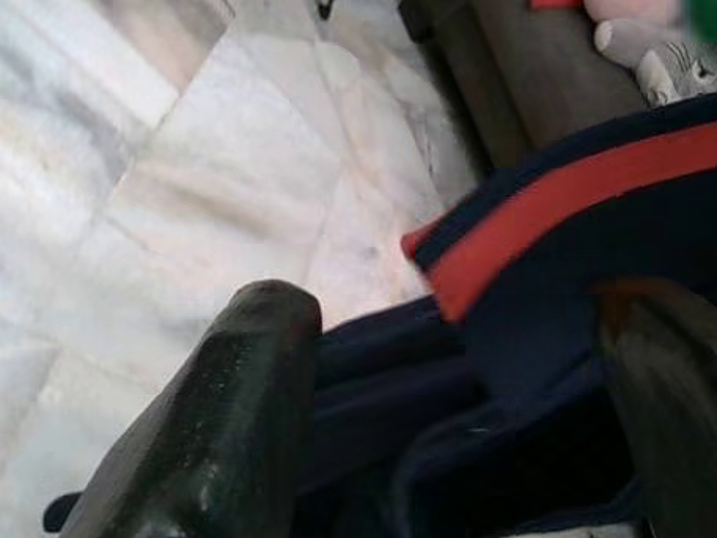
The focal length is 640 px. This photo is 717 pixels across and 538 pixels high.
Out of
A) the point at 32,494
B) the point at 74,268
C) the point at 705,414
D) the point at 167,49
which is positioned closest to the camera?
the point at 705,414

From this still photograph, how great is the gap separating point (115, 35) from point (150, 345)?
0.508 metres

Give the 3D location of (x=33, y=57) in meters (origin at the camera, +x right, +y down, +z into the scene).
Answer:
(-0.446, -0.293, 0.922)

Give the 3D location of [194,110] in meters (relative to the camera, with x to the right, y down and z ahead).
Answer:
(-0.268, -0.261, 1.080)

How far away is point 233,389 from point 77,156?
3.043 ft

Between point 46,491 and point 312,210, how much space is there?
62.9 cm

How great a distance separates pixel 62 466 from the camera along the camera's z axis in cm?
73.8

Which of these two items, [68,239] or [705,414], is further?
[68,239]

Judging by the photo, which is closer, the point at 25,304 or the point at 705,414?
the point at 705,414

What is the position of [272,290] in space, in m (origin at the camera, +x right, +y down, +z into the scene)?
(-0.012, 0.003, 0.095)

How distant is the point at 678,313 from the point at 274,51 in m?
1.312

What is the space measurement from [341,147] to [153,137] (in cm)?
42.3

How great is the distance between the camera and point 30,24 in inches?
37.05

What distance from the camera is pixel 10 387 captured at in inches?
28.94

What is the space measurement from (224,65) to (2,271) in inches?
22.42

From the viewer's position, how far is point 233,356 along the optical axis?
72 millimetres

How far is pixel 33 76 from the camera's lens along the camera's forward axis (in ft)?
2.984

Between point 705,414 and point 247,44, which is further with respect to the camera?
point 247,44

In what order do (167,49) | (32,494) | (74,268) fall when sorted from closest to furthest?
(32,494) → (74,268) → (167,49)

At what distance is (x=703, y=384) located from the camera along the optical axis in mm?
67

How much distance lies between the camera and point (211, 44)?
117.7 centimetres

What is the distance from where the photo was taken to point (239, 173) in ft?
3.579

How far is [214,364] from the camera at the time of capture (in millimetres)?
71
